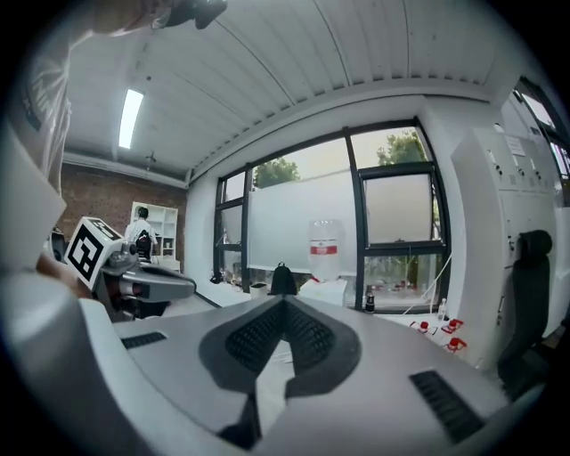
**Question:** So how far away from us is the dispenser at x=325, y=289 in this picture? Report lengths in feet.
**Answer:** ~2.7 feet.

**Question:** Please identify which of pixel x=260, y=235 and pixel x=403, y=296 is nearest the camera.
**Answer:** Pixel x=403, y=296.

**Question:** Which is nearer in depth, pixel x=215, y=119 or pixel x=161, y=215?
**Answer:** Pixel x=215, y=119.

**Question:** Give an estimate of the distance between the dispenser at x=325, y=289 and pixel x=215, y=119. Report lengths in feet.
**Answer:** ~8.1 feet.

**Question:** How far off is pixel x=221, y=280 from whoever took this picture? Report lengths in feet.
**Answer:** ~7.6 feet.

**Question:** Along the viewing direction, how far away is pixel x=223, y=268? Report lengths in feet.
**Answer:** ~8.1 feet.

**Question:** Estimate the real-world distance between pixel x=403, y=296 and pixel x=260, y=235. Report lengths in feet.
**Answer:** ~6.6 feet.

